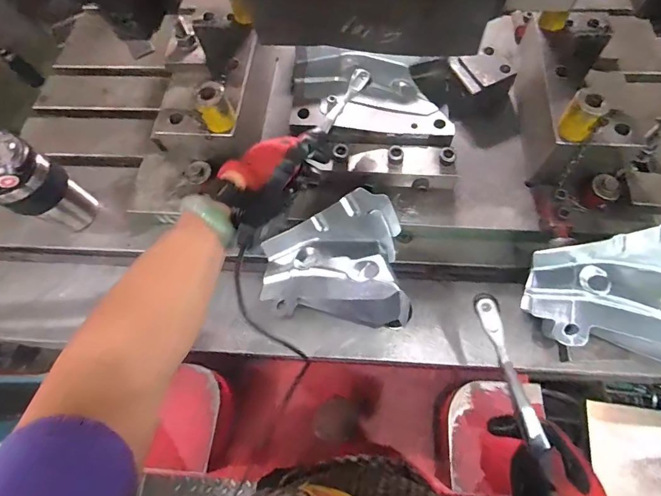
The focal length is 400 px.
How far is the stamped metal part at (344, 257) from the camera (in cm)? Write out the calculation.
Endpoints: (259, 298), (408, 298)
Real span: about 20.2 cm
Span in the image = 408 - 259 = 149 px
Depth = focal length * real span / span in the image = 400 * 20.2 / 149 = 54.2 cm
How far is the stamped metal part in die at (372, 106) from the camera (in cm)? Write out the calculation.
Endpoints: (292, 101), (453, 123)
Real span: about 25.0 cm
Span in the image = sqrt((453 - 292)^2 + (123 - 101)^2) = 162 px
Depth = focal length * real span / span in the image = 400 * 25.0 / 162 = 61.7 cm
